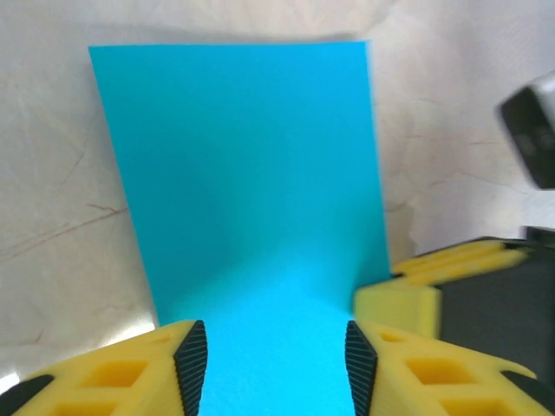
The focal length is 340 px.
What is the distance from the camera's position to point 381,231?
0.501 feet

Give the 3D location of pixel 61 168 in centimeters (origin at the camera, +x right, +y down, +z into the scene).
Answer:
(-5.5, -1.0, 8.7)

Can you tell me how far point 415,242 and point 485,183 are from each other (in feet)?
0.224

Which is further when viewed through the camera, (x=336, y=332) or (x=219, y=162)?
(x=336, y=332)

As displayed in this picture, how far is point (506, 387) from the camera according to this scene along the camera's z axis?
58 mm

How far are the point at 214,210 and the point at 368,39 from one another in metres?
0.093

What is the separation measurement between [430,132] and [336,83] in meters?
0.065

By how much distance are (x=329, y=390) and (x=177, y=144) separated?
0.400 ft

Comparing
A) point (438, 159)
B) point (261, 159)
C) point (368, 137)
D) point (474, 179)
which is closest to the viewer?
point (261, 159)

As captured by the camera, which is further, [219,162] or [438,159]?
[438,159]

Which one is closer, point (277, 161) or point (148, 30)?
point (148, 30)

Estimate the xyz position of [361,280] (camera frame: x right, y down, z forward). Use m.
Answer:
(0.039, 0.031, 0.150)

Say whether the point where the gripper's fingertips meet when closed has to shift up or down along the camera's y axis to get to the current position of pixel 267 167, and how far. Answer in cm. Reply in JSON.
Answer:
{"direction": "up", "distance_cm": 5.0}

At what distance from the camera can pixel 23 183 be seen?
84mm

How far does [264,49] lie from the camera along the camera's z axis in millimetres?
112

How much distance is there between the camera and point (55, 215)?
0.088 metres

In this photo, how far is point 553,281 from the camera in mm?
102

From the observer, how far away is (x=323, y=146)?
13.0 cm

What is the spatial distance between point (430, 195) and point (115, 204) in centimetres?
14.7

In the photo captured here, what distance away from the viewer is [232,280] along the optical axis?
118 mm

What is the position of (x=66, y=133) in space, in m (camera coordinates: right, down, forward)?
(-0.053, -0.019, 0.087)

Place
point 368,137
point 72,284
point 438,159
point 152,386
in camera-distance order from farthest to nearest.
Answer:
point 438,159 > point 368,137 > point 72,284 > point 152,386

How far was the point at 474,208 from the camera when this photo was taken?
0.199 meters

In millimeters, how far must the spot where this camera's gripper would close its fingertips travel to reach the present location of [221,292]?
30

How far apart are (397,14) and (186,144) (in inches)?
4.25

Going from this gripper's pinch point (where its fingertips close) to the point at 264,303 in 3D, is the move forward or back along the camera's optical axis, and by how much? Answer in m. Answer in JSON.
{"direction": "forward", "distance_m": 0.032}

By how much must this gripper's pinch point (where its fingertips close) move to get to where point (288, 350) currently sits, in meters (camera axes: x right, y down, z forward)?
(0.005, 0.021, 0.041)
